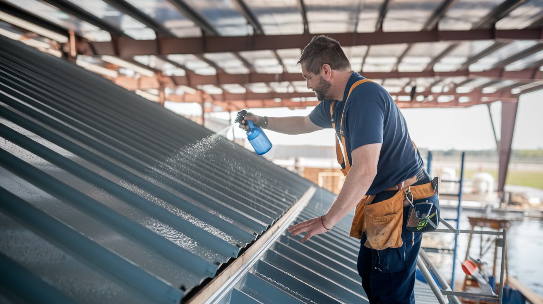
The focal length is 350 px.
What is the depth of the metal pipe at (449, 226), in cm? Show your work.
Endpoints: (439, 219), (458, 233)
Actual size ~ 22.0 cm
Size in the image = sqrt((458 - 439)**2 + (233 - 219)**2) = 24 px
Depth = focal length * actual size / size in the image = 350 * 22.0 / 24 = 320.8 cm
